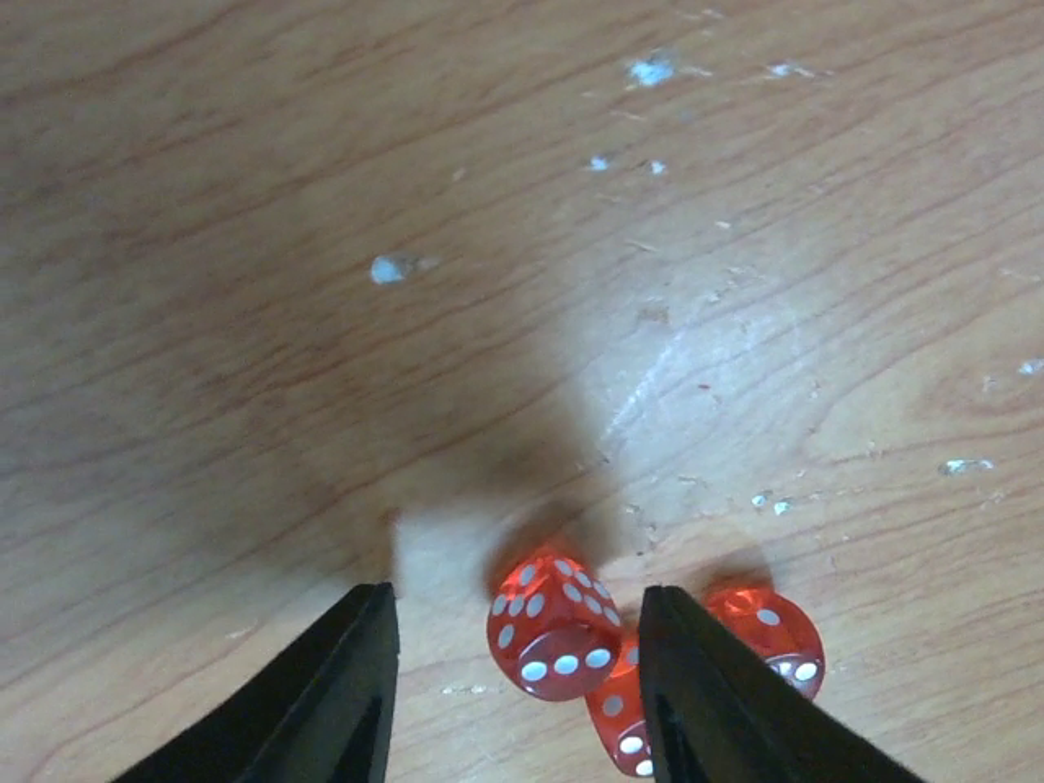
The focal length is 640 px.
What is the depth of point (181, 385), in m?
0.09
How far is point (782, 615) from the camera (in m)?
0.11
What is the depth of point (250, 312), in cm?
8.3
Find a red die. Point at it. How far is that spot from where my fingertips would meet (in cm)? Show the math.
Where the fingertips would meet: pixel (520, 624), depth: about 9.5 cm
Red die: pixel (552, 627), depth: about 9.3 cm
Ahead = object depth - fingertip depth = 9.3 - 9.5 = -0.2 cm
Right of the fingertips: about 0.5 cm
Down from the fingertips: about -0.1 cm
Total distance = sqrt(ahead^2 + right^2 + down^2) = sqrt((-0.2)^2 + 0.5^2 + (-0.1)^2) = 0.5 cm
